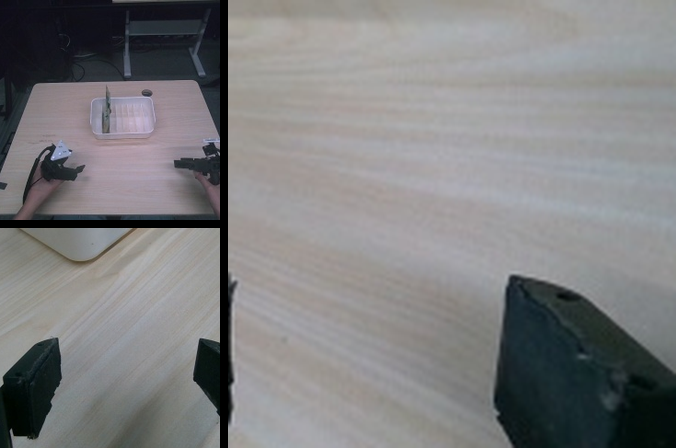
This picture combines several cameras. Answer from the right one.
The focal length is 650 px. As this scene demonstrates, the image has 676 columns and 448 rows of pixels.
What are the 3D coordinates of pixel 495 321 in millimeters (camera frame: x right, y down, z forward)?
(9, 23, 155)

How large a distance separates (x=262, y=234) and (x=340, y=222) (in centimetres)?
2.9

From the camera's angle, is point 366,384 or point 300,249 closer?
point 366,384

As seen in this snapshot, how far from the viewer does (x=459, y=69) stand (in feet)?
0.625

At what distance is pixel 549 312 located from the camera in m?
0.090

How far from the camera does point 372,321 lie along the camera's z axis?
0.549ft

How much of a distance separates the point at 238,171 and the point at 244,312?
0.053 meters

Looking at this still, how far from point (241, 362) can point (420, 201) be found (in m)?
0.069

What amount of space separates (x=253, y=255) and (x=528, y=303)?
12.3cm

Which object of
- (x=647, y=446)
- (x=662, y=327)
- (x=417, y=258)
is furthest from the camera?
(x=417, y=258)

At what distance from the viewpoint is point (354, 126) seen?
0.198 metres

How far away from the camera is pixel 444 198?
175mm

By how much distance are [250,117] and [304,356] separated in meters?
0.095

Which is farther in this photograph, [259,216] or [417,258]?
[259,216]

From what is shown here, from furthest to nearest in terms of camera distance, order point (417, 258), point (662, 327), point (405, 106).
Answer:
point (405, 106)
point (417, 258)
point (662, 327)

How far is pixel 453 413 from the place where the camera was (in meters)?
0.149

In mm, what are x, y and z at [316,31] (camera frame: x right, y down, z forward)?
(-47, -67, 225)

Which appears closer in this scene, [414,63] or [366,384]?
[366,384]

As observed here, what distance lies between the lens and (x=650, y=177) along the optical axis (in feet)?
0.508

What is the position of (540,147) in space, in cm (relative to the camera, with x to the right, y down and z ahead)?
(2.0, -1.8, 16.9)

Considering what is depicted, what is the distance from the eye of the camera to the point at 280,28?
23.5 centimetres

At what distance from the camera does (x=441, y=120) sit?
0.186m

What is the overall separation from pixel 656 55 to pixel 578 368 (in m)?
0.108
